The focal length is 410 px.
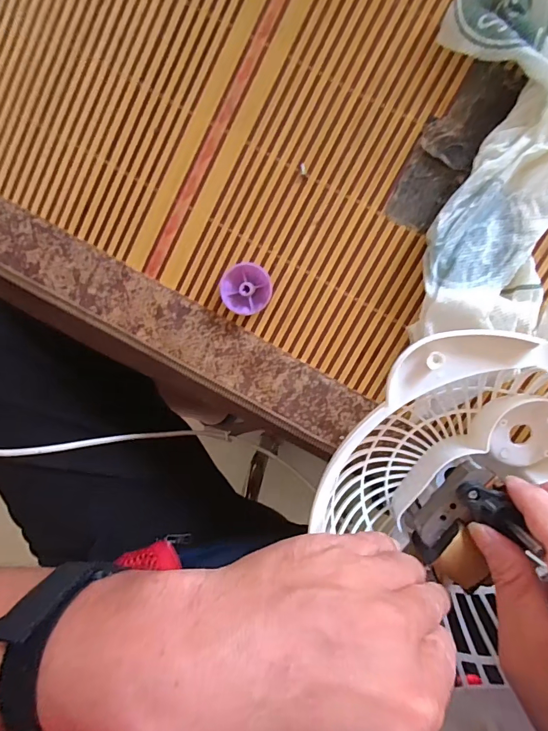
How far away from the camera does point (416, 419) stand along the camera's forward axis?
0.967ft

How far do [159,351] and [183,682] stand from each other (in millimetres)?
211

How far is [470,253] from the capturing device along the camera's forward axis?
259 mm

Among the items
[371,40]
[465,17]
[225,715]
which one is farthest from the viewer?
[371,40]

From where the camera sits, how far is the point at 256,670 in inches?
6.01

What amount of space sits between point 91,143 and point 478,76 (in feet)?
0.861

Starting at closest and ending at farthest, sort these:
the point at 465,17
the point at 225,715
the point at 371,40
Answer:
the point at 225,715 → the point at 465,17 → the point at 371,40

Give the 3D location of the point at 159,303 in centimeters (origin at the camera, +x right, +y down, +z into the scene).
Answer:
(-8.5, -4.6, 30.3)

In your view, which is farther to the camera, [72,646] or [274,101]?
[274,101]

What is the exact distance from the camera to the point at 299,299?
0.296 m

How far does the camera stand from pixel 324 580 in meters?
0.182

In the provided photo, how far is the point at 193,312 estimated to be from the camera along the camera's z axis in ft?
0.992

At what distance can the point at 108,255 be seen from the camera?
30.3cm

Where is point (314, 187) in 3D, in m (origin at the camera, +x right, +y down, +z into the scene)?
(0.028, -0.124, 0.285)

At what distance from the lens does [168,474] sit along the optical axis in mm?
484

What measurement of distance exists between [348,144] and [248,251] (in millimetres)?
98

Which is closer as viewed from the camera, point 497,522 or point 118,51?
point 497,522

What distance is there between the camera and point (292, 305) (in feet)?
0.975

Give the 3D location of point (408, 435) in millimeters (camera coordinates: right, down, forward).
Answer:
(97, 50, 296)

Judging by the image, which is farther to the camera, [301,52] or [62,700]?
[301,52]

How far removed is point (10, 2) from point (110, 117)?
0.345 ft

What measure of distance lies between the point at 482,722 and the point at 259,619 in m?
0.197

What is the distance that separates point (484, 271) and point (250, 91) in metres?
0.198
